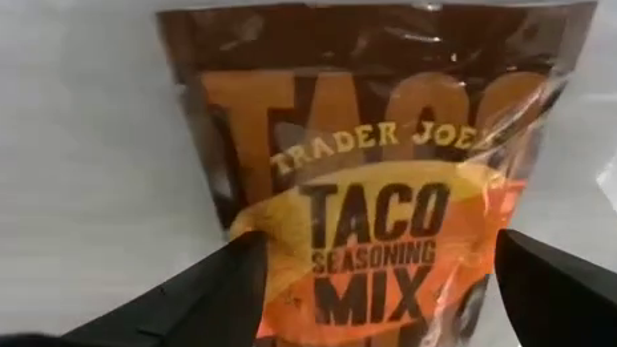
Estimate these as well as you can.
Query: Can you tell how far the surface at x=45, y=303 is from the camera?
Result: It's about 151 millimeters away.
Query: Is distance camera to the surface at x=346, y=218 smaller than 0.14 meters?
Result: Yes.
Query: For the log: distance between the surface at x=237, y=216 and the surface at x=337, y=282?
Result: roughly 33 millimeters
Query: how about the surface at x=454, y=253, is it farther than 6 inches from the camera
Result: No.
